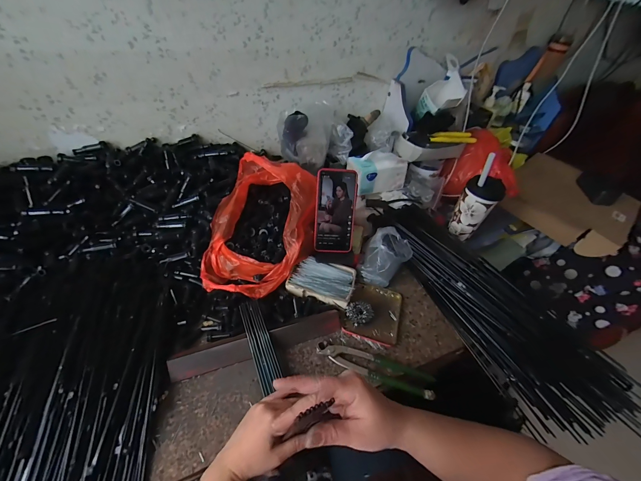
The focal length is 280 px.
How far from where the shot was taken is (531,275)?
1.143 metres

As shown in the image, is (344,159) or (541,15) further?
(541,15)

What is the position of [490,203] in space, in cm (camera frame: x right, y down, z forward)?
(41.1, -9.0, 68.0)

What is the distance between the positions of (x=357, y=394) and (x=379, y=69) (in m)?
0.825

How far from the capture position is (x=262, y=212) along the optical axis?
1.962 feet

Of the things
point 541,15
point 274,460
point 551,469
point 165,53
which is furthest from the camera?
point 541,15

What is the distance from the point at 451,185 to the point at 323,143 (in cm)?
43.3

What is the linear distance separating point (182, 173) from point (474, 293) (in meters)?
0.680

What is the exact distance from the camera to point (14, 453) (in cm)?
33.6

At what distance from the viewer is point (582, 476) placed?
26.5cm

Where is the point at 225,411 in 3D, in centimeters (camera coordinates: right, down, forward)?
(-14.1, 25.4, 41.8)

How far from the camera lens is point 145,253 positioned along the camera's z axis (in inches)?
21.36

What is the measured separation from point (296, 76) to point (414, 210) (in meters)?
0.462

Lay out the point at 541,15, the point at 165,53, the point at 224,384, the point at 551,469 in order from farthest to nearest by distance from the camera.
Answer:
the point at 541,15, the point at 165,53, the point at 224,384, the point at 551,469

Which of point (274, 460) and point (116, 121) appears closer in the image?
point (274, 460)

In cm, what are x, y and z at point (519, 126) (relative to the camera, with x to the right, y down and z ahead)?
(72.8, -41.9, 102.9)

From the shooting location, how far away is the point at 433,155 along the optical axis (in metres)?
0.823

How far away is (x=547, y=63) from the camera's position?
94.7 cm

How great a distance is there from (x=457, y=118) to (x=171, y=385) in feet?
3.177

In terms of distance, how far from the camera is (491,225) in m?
0.785

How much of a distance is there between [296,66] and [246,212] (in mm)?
401

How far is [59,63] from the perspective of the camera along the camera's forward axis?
20.91 inches

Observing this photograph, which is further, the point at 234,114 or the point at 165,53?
the point at 234,114
